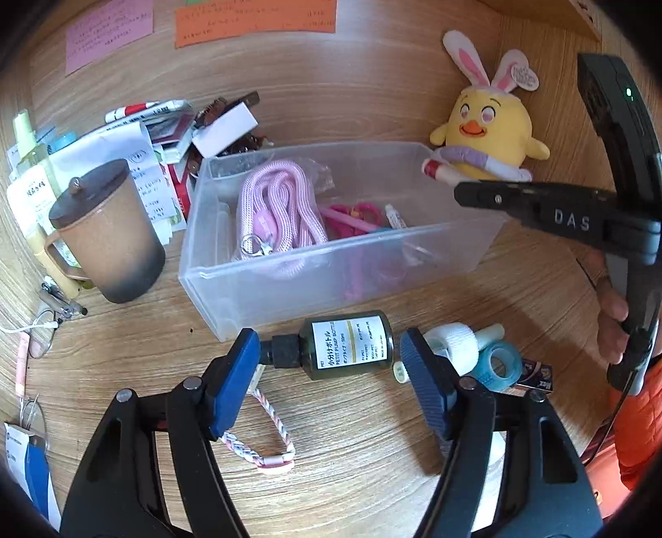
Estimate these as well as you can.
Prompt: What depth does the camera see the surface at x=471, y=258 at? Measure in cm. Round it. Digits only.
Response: 22

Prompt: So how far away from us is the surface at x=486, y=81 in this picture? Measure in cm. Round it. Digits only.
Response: 27

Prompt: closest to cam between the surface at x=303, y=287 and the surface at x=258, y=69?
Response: surface at x=303, y=287

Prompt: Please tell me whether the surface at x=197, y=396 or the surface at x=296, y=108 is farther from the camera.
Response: surface at x=296, y=108

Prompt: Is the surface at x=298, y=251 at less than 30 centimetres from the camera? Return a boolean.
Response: True

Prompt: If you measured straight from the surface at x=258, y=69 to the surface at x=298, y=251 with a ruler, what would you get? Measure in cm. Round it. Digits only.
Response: 28

